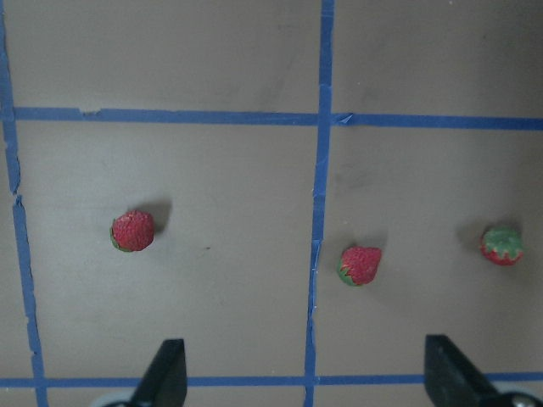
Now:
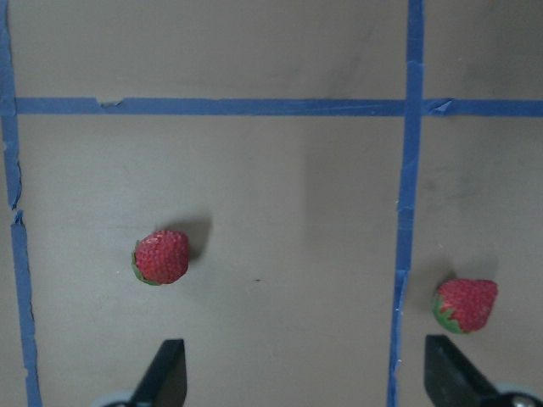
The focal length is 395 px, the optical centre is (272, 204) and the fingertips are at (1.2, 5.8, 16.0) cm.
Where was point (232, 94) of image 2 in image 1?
[185, 107]
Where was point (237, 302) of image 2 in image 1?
[192, 264]
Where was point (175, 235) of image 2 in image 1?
[142, 215]
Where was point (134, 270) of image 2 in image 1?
[112, 241]
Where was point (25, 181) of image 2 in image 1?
[23, 173]
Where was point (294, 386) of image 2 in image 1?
[236, 327]
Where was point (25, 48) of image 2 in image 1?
[20, 68]
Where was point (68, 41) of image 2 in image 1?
[55, 63]
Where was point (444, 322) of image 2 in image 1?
[342, 277]
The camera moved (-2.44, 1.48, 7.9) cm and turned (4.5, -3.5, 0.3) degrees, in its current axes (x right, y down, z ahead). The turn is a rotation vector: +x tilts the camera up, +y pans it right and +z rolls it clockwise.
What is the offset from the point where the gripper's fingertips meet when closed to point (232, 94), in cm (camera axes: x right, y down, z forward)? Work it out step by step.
Same point in image 1: (185, 107)
Lens distortion: small
Without the rotation = (185, 107) rotated by (-4.5, 3.5, -0.3) degrees = (211, 141)
Shift in y = 141 - 94 = 47 px
Pixels from centre = 141 - 204 = -63 px
Depth = (focal length × move down - pixels from centre × move ahead) / shift = (395 × 1.48 - (-63) × 7.9) / 47 = (584.6 - (-497.7)) / 47 = 1082.3 / 47 = 23.0 cm
Right of the camera = (x - centre x) × depth / focal length = (232 - 272) × 23.0 / 395 = -2.3 cm
Down from the camera = (y - centre y) × depth / focal length = (94 - 204) × 23.0 / 395 = -6.4 cm
Offset = (right, down, depth) - fingertips = (-2.3, -6.4, 23.0) - (1.2, 5.8, 16.0) = (-3.5, -12.2, 7.0) cm
Between the fingers? no
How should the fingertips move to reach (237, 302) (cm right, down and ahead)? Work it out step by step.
Same point in image 1: (192, 264)
Lens distortion: small
Without the rotation = (192, 264) rotated by (-4.5, 3.5, -0.3) degrees = (216, 296)
Shift in x = 216 - 237 = -21 px
Pixels from centre = 216 - 272 = -56 px
Depth = (focal length × move right - pixels from centre × move ahead) / shift = (395 × (-2.44) - (-56) × 7.9) / (-21) = (-963.8 - (-442.4)) / (-21) = -521.4 / (-21) = 24.8 cm
Right of the camera = (x - centre x) × depth / focal length = (237 - 272) × 24.8 / 395 = -2.2 cm
Down from the camera = (y - centre y) × depth / focal length = (302 - 204) × 24.8 / 395 = 6.2 cm
Offset = (right, down, depth) - fingertips = (-2.2, 6.2, 24.8) - (1.2, 5.8, 16.0) = (-3.4, 0.4, 8.8) cm
Between the fingers? no
